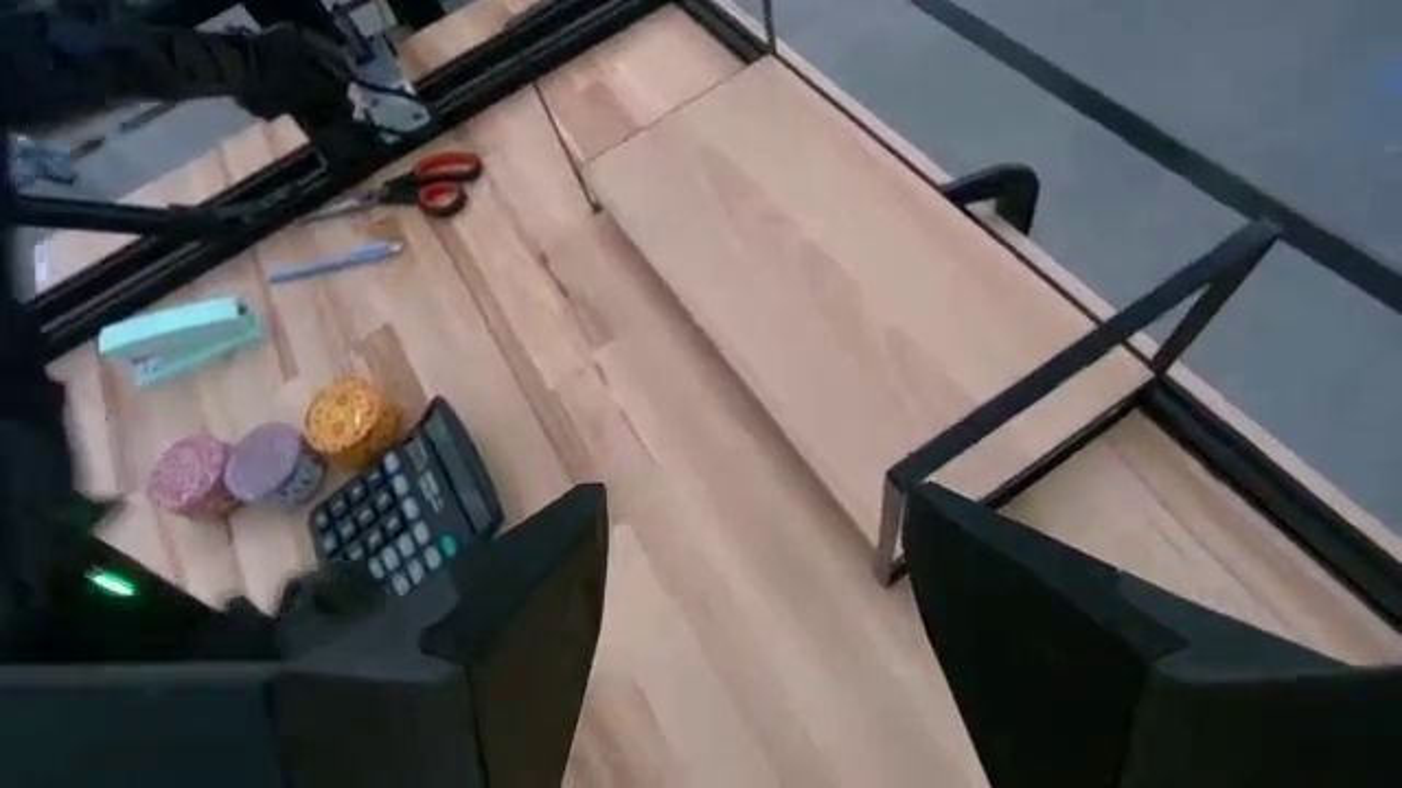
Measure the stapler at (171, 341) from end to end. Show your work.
Actual size ≈ 12.0 cm
Edge pixels: (115, 360), (253, 315)
Apparent size = √((253 - 115)² + (360 - 315)²) = 145 px
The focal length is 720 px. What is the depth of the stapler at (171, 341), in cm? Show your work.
Distance = focal length × actual size / apparent size = 720 × 12.0 / 145 = 59.6 cm
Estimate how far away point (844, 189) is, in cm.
52.9
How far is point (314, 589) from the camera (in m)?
0.33
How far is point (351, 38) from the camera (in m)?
0.78
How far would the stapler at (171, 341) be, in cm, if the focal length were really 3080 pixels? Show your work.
Distance = focal length × actual size / apparent size = 3080 × 12.0 / 145 = 254.9 cm
